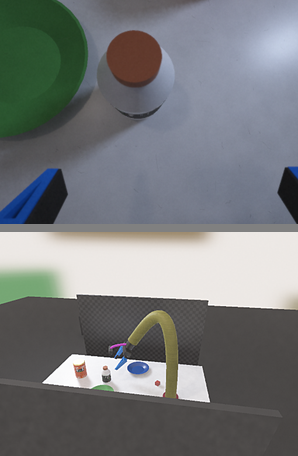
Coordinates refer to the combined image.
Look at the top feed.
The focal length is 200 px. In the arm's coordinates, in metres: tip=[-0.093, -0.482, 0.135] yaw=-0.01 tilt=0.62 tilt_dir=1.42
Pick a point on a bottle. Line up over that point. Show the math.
Bottle: pixel (135, 72)
Spot straight below the gripper: (155, 153)
Gap right in the image ≈ -0.019 m
Gap up in the image ≈ 0.053 m
Image right, in the arm's axes = (cos(yaw), sin(yaw)) = (cos(-0.01), sin(-0.01)) = (1.000, -0.010)
Image up, in the arm's axes = (-sin(yaw), cos(yaw)) = (0.010, 1.000)
Move = gap right × image right + gap up × image up = -0.019 × (1.000, -0.010) + 0.053 × (0.010, 1.000) = (-0.018, 0.053) m
Goal = tip + move = (-0.093, -0.482) + (-0.018, 0.053) = (-0.111, -0.429) m
Distance to move = √((-0.018)² + 0.053²) = 0.056 m
Lined up before the move (within 0.02 m)? 0.056 ≥ 0.02, so no
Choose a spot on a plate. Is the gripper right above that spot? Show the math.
Plate: pixel (27, 60)
Spot straight below the gripper: (155, 153)
Gap right in the image ≈ -0.137 m
Gap up in the image ≈ 0.097 m
Image right, in the arm's axes = (cos(yaw), sin(yaw)) = (cos(-0.01), sin(-0.01)) = (1.000, -0.010)
Image up, in the arm's axes = (-sin(yaw), cos(yaw)) = (0.010, 1.000)
Move = gap right × image right + gap up × image up = -0.137 × (1.000, -0.010) + 0.097 × (0.010, 1.000) = (-0.136, 0.098) m
Goal = tip + move = (-0.093, -0.482) + (-0.136, 0.098) = (-0.229, -0.384) m
Distance to move = √((-0.136)² + 0.098²) = 0.168 m
Lined up (within 0.02 m)? 0.168 ≥ 0.02, so no
